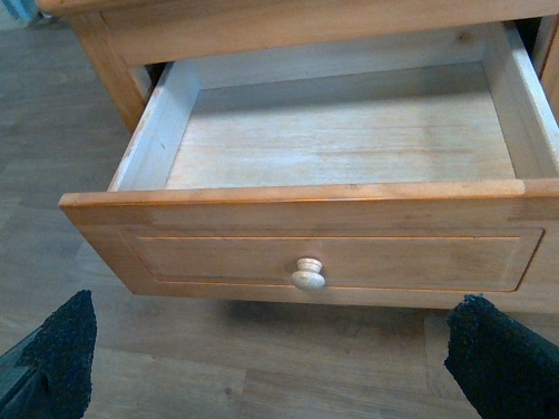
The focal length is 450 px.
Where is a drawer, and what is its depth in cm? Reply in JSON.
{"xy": [388, 172], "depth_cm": 40.8}
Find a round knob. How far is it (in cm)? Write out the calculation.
Location: (309, 279)
Endpoints: (307, 259), (307, 290)
Size in pixels = 290 - 259 = 31 px
Actual size ≈ 2.2 cm
Distance = focal length * actual size / size in pixels = 450 * 2.2 / 31 = 31.9 cm
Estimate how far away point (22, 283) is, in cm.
85.5
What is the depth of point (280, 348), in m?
0.640
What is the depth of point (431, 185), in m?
0.256
